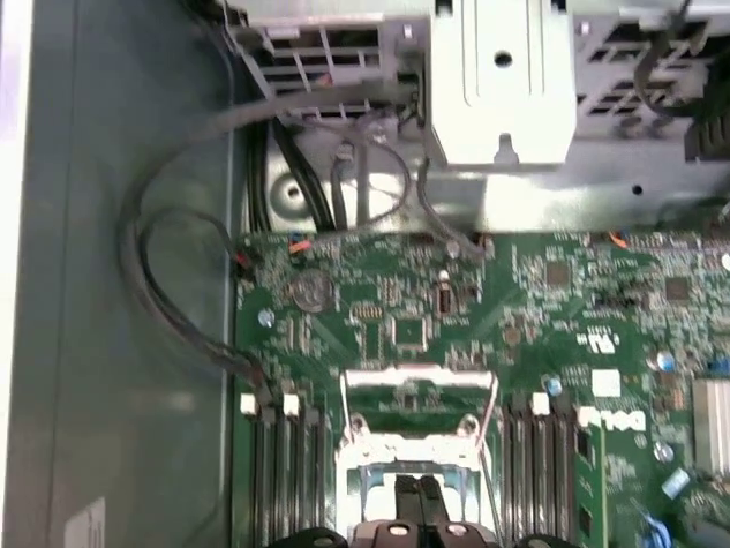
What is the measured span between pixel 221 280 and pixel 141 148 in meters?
0.086

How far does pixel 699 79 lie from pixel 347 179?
0.164m

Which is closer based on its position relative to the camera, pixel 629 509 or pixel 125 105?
pixel 125 105

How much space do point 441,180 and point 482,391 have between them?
0.110m

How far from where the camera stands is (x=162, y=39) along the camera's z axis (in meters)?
0.157

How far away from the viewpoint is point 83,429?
0.380ft

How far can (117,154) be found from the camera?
0.131 meters

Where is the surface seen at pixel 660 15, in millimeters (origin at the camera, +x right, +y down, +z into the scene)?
(100, -87, 153)

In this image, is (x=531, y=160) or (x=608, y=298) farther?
(x=608, y=298)

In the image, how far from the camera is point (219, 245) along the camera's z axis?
21.7 cm

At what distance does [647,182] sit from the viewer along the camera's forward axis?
24.0 centimetres

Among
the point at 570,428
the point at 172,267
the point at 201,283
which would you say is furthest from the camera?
the point at 570,428

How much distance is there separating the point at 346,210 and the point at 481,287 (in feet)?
0.265

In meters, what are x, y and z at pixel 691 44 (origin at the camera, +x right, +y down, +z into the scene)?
(0.120, -0.084, 0.166)

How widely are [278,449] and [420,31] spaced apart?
19.0 centimetres

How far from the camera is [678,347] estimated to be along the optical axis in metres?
0.222

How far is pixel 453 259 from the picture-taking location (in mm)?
226

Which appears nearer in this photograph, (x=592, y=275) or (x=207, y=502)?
(x=207, y=502)

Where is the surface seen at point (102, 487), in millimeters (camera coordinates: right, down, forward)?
(-72, 58, 123)

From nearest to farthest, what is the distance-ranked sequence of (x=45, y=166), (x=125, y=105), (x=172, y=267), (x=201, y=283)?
(x=45, y=166) → (x=125, y=105) → (x=172, y=267) → (x=201, y=283)

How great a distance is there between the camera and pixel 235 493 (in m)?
0.221

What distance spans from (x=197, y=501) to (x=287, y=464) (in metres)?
0.045

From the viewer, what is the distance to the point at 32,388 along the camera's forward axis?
100 millimetres
